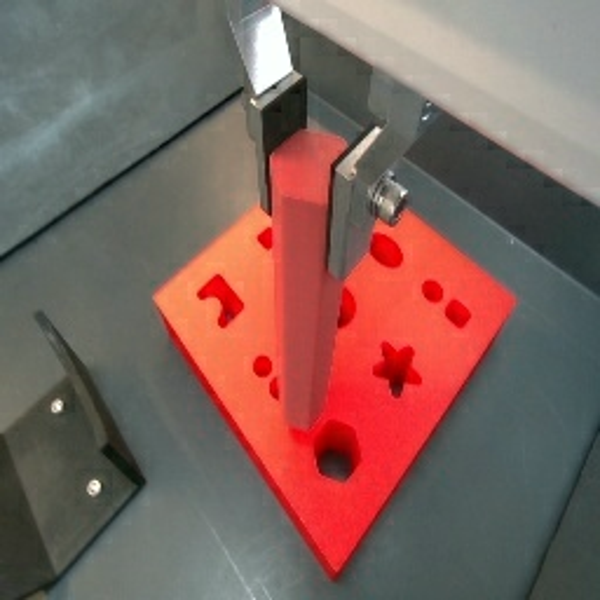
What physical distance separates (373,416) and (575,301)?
25.5 centimetres

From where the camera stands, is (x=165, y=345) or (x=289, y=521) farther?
(x=165, y=345)

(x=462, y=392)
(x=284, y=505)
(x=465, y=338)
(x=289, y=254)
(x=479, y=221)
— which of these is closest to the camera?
(x=289, y=254)

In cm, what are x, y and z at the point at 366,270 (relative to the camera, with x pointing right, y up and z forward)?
(6.6, 2.0, 33.1)

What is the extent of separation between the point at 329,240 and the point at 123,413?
277 mm

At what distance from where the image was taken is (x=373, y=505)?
0.800ft

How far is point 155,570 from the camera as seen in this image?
274mm

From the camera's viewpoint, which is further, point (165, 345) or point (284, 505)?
point (165, 345)

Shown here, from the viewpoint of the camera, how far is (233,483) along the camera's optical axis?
301 mm

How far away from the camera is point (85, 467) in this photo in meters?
0.304

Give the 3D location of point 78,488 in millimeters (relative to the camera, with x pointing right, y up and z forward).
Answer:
(-176, -116, 296)

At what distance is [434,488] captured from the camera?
0.293 m

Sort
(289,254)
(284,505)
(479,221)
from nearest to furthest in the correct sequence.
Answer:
1. (289,254)
2. (284,505)
3. (479,221)

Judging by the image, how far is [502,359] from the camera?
13.43 inches

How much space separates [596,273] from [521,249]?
0.221 feet

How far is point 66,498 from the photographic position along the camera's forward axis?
0.961ft

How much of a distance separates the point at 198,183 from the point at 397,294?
281 mm

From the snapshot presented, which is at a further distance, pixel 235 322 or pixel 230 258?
pixel 230 258

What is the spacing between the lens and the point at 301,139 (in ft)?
0.455

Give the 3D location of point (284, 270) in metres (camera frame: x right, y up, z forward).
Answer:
(-0.003, 0.009, 0.147)

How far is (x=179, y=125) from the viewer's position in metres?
0.512

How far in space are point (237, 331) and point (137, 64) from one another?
0.352m

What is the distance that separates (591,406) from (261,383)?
0.951ft
